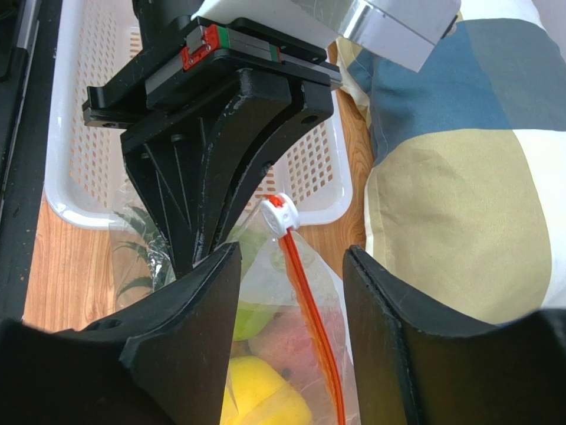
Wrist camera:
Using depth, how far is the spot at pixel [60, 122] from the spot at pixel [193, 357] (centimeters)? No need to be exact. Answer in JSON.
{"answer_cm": 30}
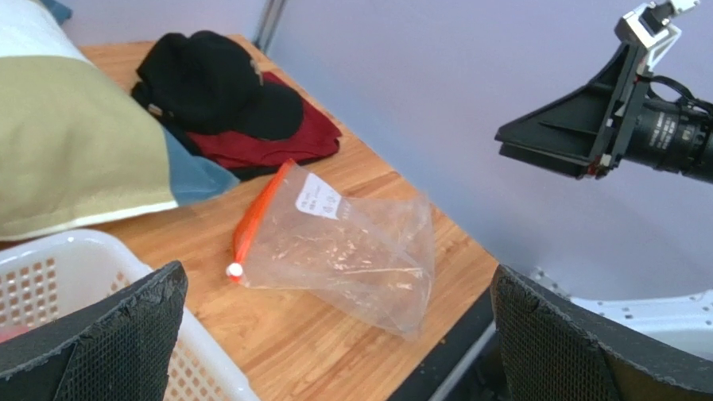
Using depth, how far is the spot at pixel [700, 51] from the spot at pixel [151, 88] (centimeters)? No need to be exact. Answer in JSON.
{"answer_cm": 76}
